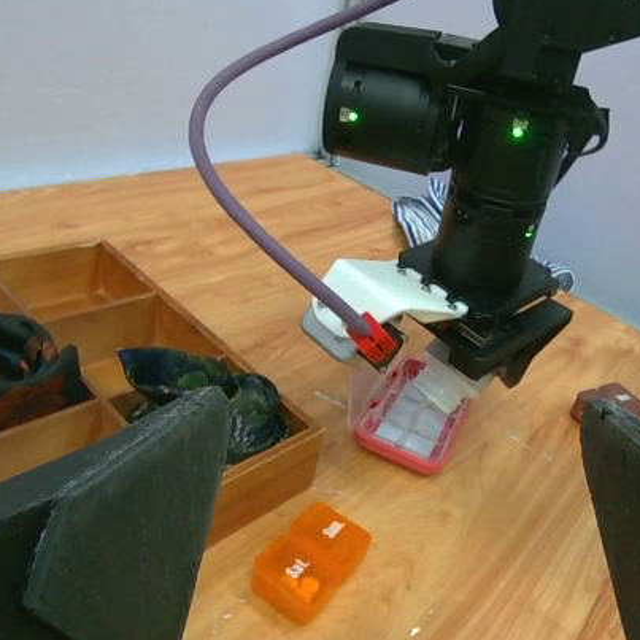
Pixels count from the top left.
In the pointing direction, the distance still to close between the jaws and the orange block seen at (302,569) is 2.5 cm.
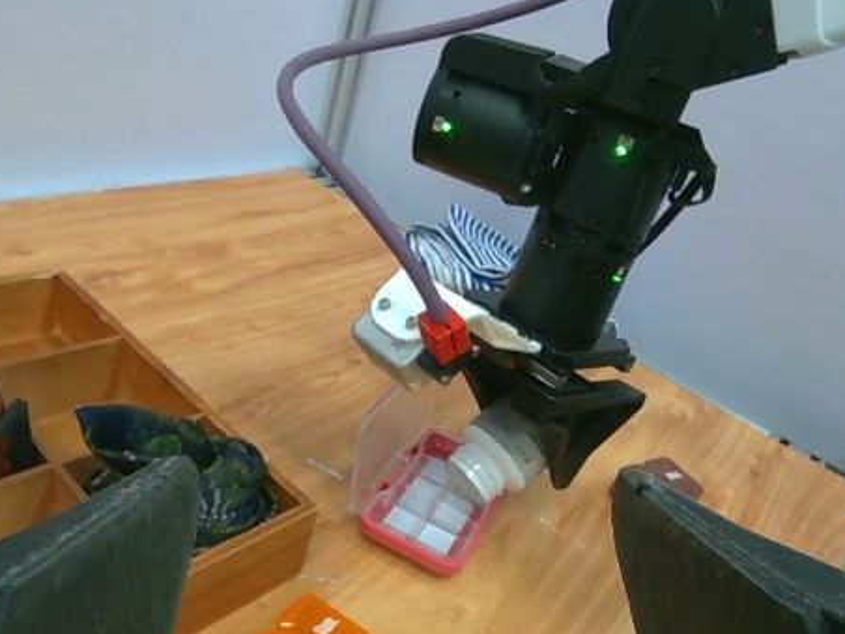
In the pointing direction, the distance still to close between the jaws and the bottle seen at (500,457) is 16.1 cm.
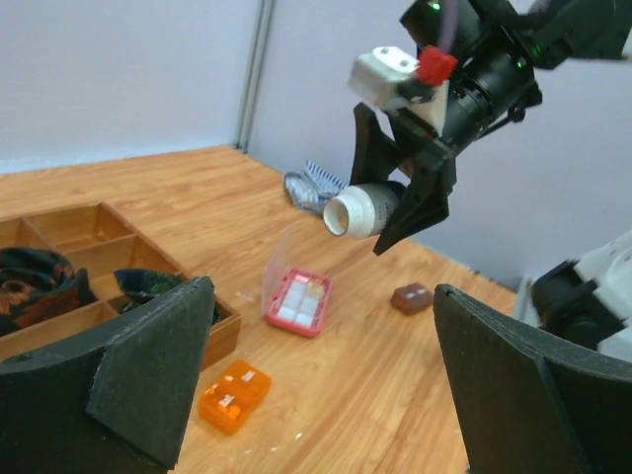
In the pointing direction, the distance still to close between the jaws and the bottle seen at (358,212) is 15.6 cm.
